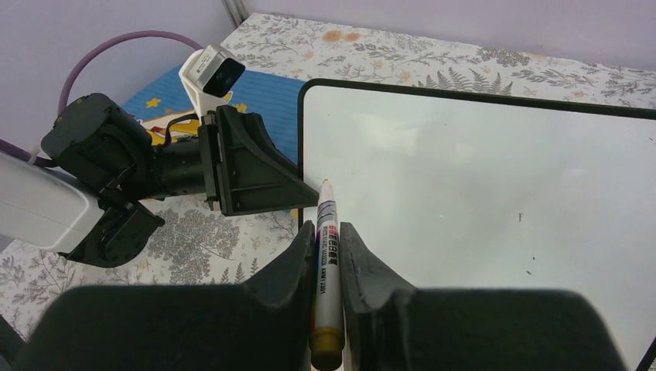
[request] What's the as-the-crow-flies distance from the spot at pixel (379, 107) to the spot at pixel (514, 79), in centimeters? Digits only.
[reply] 34.7
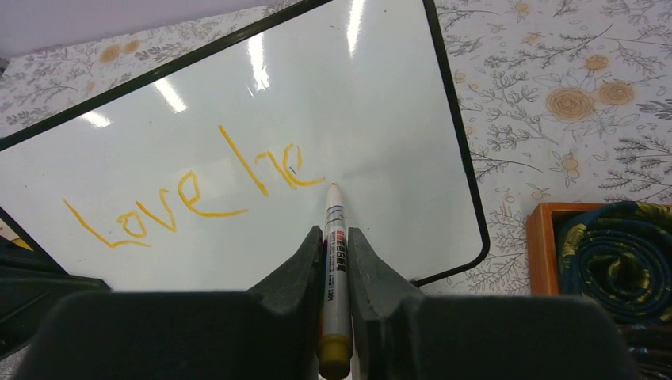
[request] What's the as-the-crow-flies distance from the spot at pixel (385, 36) to the spot at pixel (227, 69), in centimeters? Digits only.
[reply] 9.1
